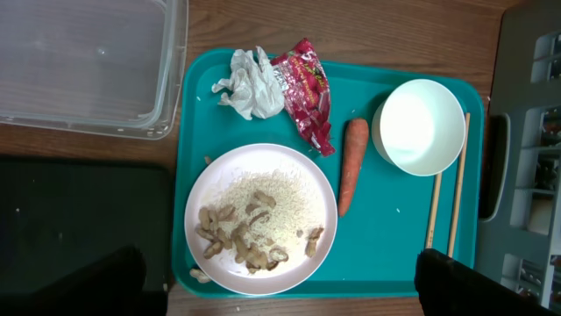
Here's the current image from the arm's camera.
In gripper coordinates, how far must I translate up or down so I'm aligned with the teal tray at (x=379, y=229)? down 18.8 cm
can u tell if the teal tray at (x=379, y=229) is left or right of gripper right
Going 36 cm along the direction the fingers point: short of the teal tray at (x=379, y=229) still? no
